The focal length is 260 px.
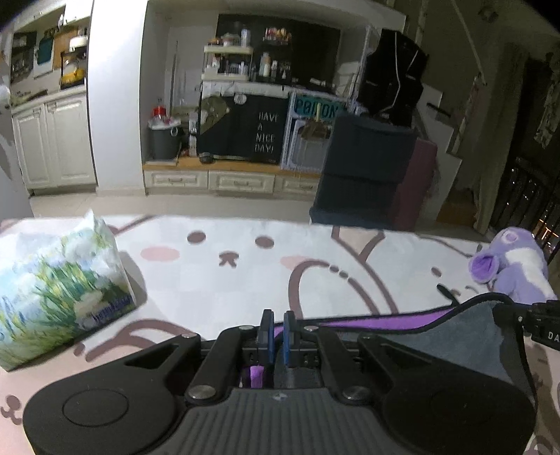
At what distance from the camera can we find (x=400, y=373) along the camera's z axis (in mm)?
65

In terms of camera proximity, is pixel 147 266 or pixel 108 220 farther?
pixel 108 220

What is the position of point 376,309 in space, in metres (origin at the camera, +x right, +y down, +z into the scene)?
(0.108, 0.060, 0.274)

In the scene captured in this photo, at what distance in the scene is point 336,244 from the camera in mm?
355

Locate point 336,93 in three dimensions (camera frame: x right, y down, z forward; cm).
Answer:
(43.7, -123.9, 168.2)

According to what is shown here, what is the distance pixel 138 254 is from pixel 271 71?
167.1 centimetres

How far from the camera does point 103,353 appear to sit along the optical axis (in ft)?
0.599

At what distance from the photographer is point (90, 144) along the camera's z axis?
144.8 cm

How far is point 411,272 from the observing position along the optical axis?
0.334 meters

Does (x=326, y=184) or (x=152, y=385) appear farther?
(x=326, y=184)

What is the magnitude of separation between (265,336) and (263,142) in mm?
1827

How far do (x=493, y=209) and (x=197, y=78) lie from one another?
310.9cm

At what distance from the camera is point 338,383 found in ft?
0.208

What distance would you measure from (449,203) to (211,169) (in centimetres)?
218.3

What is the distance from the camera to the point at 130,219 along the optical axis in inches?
12.96

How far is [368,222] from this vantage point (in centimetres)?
105.6

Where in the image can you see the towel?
(466, 336)

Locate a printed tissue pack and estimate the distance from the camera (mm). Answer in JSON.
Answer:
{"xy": [60, 291], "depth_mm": 152}

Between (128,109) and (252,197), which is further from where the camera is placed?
(252,197)
